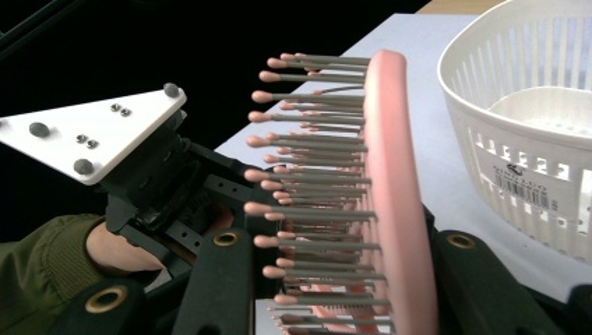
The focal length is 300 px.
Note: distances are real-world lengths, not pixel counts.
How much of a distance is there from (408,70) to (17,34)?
2.954 feet

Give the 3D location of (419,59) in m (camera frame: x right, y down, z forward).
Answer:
(0.161, -0.140, 0.392)

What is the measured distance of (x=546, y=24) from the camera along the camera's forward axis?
0.641 feet

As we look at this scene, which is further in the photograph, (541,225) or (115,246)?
(115,246)

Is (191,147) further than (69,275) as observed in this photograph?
No

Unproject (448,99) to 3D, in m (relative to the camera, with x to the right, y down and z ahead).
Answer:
(0.085, -0.037, 0.167)

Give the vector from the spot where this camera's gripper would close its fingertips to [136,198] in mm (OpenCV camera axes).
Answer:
(-91, 10, 43)

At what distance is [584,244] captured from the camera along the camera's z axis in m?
0.156

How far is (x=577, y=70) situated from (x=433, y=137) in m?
0.110

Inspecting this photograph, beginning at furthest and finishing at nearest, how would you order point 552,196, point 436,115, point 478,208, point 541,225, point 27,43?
1. point 27,43
2. point 436,115
3. point 478,208
4. point 541,225
5. point 552,196

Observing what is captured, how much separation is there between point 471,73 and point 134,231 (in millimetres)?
242

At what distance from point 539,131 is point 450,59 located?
0.091 m

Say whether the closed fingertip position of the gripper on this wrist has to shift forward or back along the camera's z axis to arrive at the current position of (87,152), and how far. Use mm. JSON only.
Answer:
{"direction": "forward", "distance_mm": 19}

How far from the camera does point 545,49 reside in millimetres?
206

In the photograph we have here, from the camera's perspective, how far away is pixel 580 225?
14.7 centimetres

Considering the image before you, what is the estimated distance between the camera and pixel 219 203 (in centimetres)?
19.4

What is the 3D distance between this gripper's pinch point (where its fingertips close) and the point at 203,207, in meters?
0.110

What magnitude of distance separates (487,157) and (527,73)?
0.362 feet

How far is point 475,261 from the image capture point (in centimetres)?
6.3

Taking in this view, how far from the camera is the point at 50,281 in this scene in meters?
0.242

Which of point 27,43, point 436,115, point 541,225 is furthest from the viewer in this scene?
point 27,43

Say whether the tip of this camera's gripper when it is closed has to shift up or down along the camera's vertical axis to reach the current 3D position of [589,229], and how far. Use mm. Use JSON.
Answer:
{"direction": "down", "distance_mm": 23}

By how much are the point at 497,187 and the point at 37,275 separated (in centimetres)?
34.1

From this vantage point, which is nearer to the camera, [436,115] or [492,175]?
[492,175]

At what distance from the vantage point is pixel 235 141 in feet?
1.598

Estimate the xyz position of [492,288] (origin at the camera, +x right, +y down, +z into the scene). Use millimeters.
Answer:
(37, 23, 56)

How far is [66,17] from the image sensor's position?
748mm
